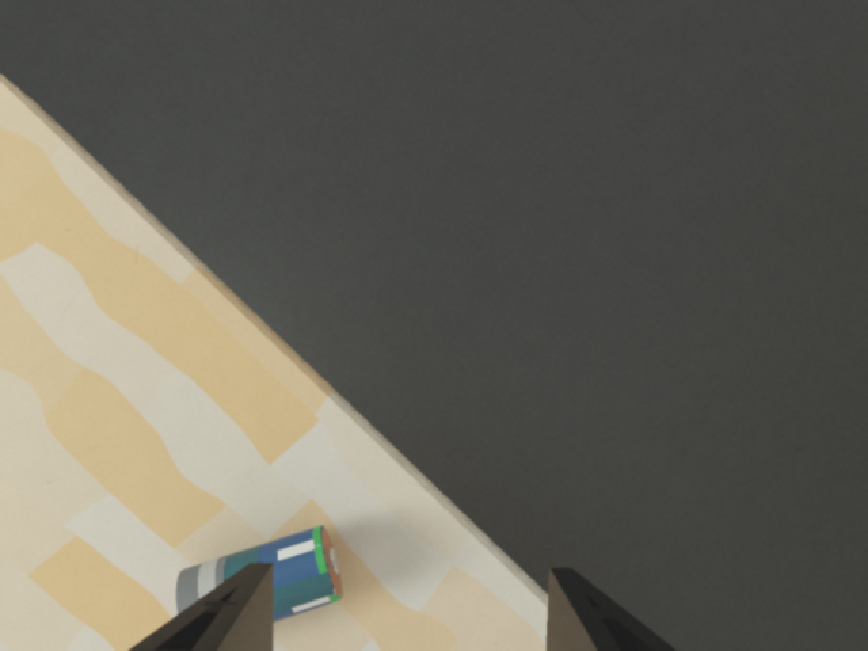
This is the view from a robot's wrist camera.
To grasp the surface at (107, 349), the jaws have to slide left.
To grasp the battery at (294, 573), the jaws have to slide left.
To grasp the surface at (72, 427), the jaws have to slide left.
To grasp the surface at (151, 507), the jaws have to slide left.
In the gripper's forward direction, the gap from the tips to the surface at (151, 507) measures 11.8 cm.
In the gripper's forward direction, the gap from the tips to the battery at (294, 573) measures 9.1 cm.
